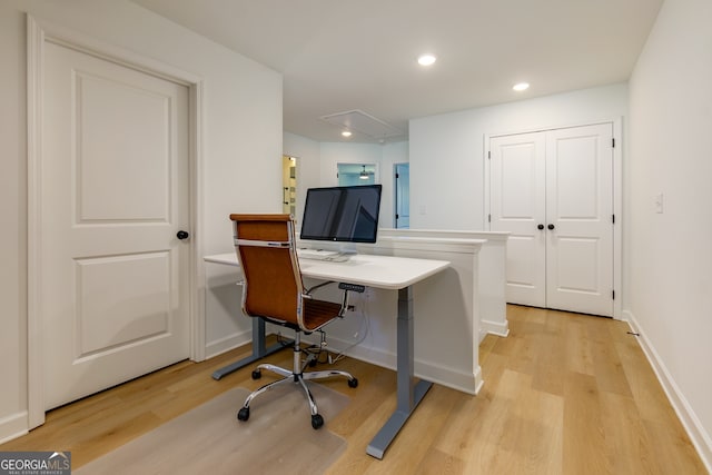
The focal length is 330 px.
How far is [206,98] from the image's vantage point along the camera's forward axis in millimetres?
2354

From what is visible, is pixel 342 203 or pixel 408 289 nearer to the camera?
pixel 408 289

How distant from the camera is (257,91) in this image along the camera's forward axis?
9.01 ft

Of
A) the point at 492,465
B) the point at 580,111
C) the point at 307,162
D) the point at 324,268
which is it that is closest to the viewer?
the point at 492,465

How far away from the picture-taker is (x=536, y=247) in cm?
364

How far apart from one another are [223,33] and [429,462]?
284 centimetres

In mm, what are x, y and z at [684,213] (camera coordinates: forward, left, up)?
(1644, -1648, 123)

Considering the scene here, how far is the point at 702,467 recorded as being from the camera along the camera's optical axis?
132cm

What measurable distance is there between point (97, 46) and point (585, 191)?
4137 millimetres

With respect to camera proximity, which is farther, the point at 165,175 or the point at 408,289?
the point at 165,175

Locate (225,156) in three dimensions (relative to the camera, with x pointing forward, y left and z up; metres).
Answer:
(2.49, 0.99, 0.62)

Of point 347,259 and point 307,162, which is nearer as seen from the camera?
point 347,259

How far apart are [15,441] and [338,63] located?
3.10 meters

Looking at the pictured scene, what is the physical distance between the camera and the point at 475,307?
189 centimetres

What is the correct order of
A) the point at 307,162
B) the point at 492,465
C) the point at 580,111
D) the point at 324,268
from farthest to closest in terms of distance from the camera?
the point at 307,162 > the point at 580,111 > the point at 324,268 > the point at 492,465

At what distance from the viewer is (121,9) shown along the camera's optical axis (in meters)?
1.91

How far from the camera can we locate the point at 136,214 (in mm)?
2072

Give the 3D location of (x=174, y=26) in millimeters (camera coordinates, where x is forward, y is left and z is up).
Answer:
(2162, 1200, 1394)

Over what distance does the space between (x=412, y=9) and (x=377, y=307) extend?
194cm

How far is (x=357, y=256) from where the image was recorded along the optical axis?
2180mm

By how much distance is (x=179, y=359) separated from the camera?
233cm

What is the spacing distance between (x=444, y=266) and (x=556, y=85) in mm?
2665

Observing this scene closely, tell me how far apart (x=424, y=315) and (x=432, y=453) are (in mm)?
777
